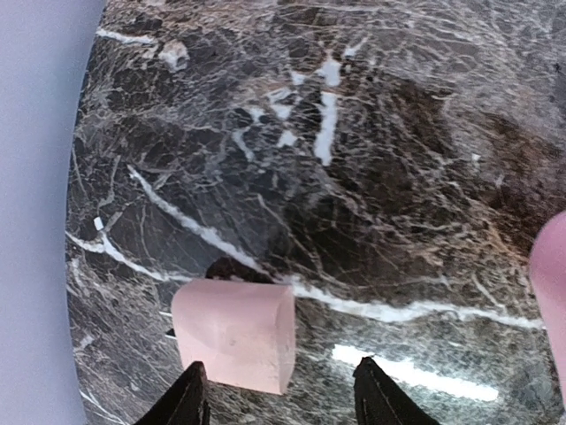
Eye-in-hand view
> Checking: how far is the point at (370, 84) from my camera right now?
9.6 centimeters
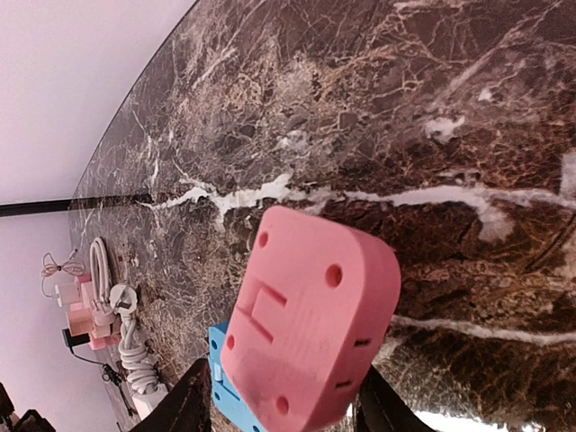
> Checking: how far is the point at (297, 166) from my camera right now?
12.6 centimeters
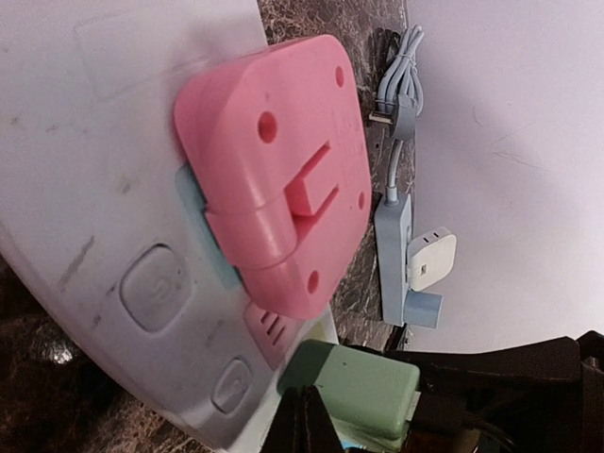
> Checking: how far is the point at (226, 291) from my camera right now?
7.6 centimeters
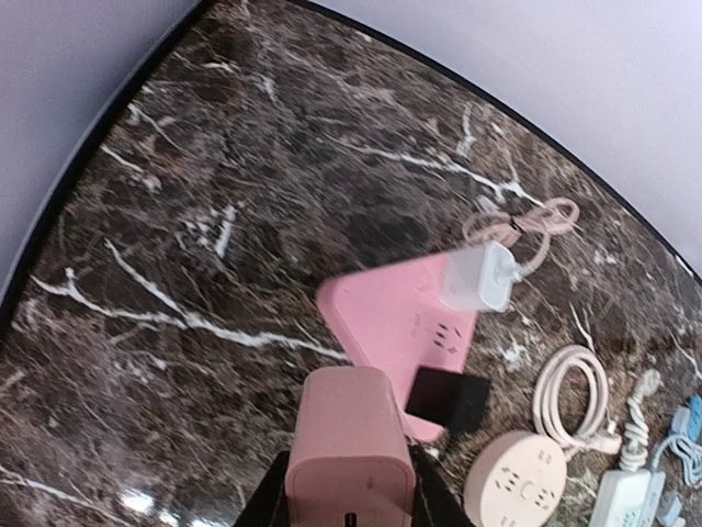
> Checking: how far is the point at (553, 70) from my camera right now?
31.1 centimeters
